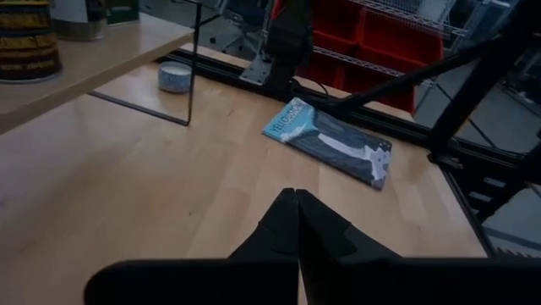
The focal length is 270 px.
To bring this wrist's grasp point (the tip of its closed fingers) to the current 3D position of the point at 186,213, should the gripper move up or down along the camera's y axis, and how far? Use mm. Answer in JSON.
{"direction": "down", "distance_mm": 46}

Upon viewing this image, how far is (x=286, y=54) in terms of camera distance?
1.780ft

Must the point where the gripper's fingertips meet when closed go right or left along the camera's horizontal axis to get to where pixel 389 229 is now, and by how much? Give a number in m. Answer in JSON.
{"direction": "right", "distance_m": 0.146}

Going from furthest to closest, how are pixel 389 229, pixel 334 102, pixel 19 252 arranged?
pixel 334 102 → pixel 389 229 → pixel 19 252

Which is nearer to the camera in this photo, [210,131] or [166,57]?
[210,131]

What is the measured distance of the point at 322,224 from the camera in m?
0.075

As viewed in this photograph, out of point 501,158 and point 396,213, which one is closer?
point 396,213

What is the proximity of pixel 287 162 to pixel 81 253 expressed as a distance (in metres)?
0.278

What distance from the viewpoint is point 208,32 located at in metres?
3.373

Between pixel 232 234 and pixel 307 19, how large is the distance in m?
0.403

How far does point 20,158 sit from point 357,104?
0.545 metres

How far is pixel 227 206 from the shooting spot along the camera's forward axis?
12.88 inches

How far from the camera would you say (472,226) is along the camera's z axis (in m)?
0.417

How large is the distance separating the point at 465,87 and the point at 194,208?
52.7 centimetres

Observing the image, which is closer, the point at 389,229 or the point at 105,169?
the point at 105,169

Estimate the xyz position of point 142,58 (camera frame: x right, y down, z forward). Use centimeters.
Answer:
(-12.3, -9.0, 25.6)

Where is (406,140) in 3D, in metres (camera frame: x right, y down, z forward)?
(0.288, -0.032, 0.588)

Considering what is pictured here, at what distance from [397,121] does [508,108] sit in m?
4.364

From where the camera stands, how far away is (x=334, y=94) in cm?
70.3

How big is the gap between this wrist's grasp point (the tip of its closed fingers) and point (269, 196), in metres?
0.250

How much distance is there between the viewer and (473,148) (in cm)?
60.1

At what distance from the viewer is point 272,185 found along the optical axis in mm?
374

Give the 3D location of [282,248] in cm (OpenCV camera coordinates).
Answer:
(0.2, 2.1, 6.2)

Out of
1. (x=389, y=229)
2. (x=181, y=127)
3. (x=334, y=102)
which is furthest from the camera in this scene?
(x=334, y=102)

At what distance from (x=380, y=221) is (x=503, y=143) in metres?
3.195

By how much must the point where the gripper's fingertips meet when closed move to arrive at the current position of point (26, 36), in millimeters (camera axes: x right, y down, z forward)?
(-158, -90, 54)

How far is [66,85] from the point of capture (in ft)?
0.605
